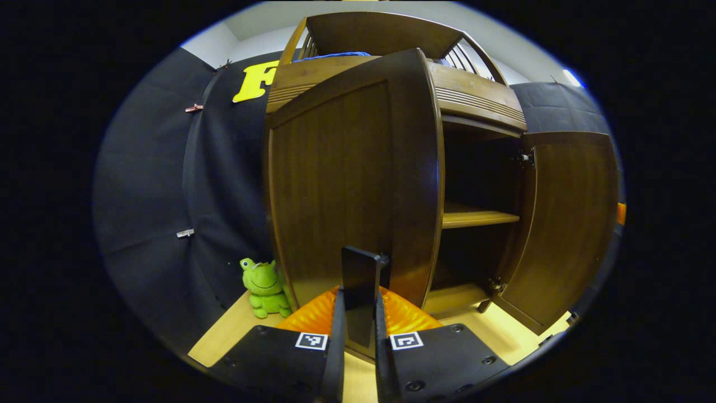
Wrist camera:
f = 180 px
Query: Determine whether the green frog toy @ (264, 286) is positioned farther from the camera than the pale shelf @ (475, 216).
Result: yep
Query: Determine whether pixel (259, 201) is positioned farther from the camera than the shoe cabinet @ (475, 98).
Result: yep
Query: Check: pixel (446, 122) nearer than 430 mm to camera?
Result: yep
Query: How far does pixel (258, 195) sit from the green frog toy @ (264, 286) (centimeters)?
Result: It's about 47.5 cm.
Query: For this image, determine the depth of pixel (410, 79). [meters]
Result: Looks like 0.106 m.
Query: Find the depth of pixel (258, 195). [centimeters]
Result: Roughly 72.6 cm.
